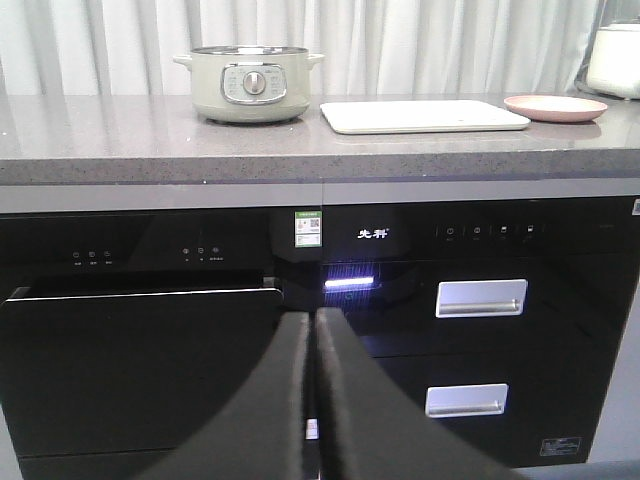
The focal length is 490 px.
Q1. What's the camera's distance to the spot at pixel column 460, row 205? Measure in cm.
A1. about 84.3cm

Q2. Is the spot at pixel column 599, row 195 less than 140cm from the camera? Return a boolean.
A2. true

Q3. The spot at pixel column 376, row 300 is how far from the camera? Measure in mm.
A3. about 903mm

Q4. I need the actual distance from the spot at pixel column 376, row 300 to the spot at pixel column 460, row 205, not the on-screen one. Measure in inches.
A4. about 8.9in

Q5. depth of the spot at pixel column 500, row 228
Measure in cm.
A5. about 86.6cm

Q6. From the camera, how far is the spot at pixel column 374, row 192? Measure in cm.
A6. about 82.2cm

